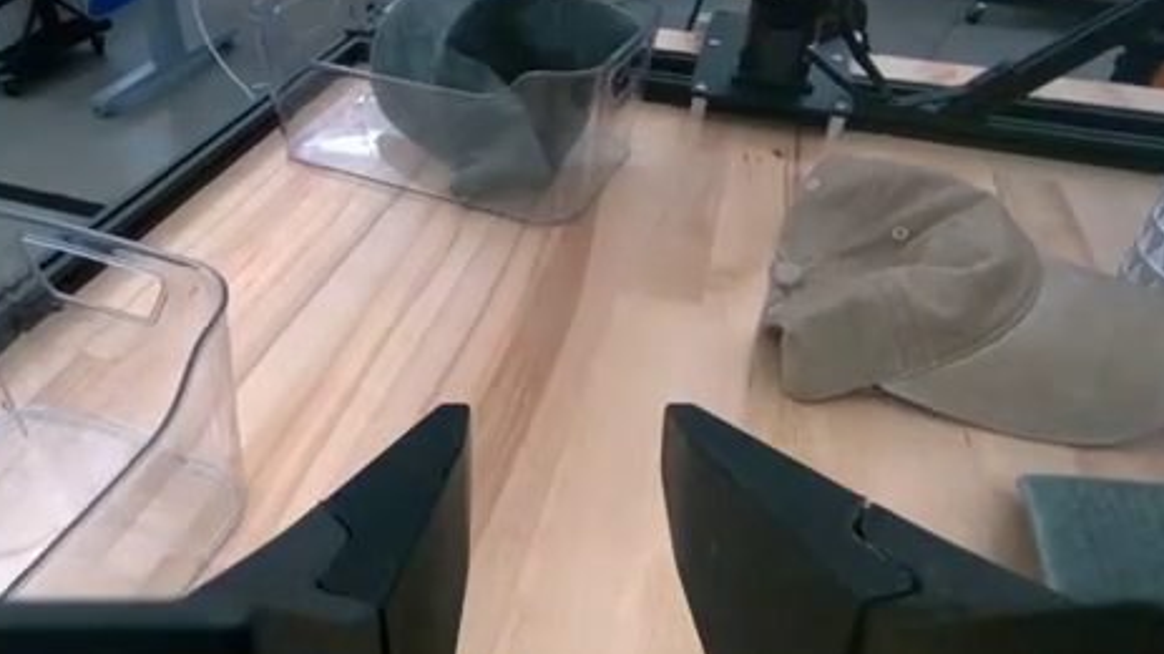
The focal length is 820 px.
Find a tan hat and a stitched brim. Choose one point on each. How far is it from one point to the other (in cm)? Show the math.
Tan hat: pixel (923, 310), depth ≈ 38.0 cm
Stitched brim: pixel (1084, 381), depth ≈ 37.8 cm
Difference across the image ≈ 8.2 cm
Depth difference = 38.0 - 37.8 = 0.2 cm
Straight-line distance = √(difference across the image² + depth difference²) = √(8.2² + 0.2²) = 8.2 cm
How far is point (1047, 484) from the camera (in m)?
0.342
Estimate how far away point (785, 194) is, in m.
0.563
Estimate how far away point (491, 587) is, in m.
0.318
